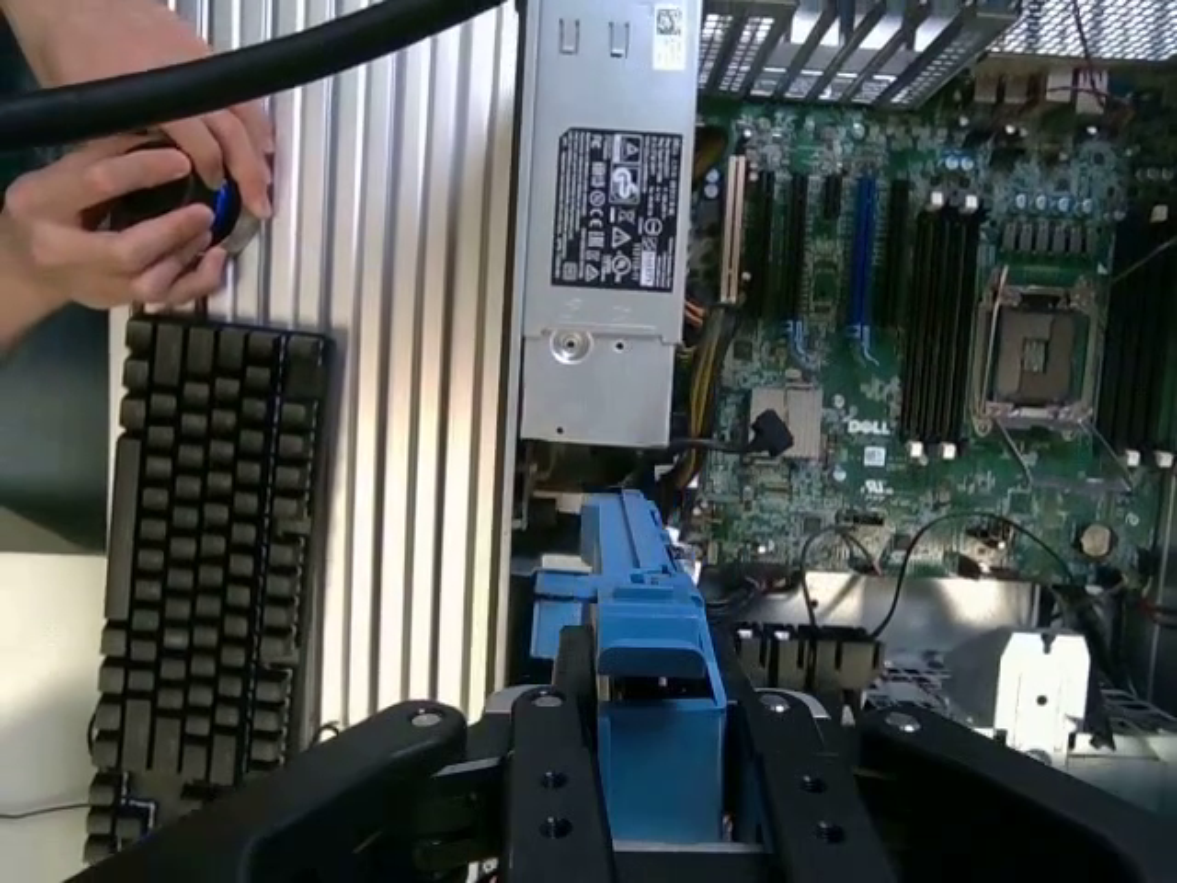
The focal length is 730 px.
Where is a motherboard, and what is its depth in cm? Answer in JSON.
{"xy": [959, 335], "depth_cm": 44.8}
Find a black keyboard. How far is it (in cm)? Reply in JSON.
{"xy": [214, 514], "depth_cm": 44.3}
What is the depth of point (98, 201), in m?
0.40
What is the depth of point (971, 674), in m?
0.41
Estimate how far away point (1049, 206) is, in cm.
44.3
